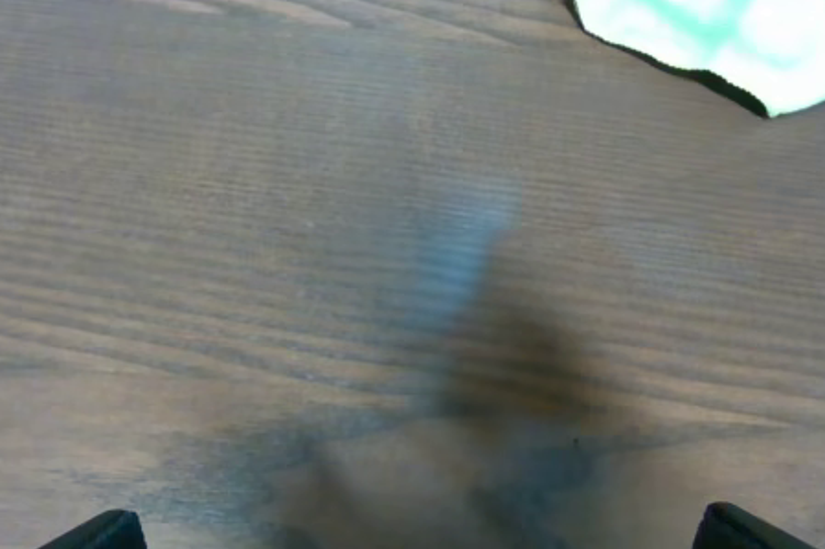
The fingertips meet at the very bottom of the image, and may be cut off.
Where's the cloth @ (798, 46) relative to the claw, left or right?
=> right
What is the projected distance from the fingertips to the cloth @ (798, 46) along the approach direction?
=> approximately 24.6 centimetres
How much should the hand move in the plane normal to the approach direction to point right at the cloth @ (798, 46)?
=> right by 18.8 centimetres, up by 6.8 centimetres
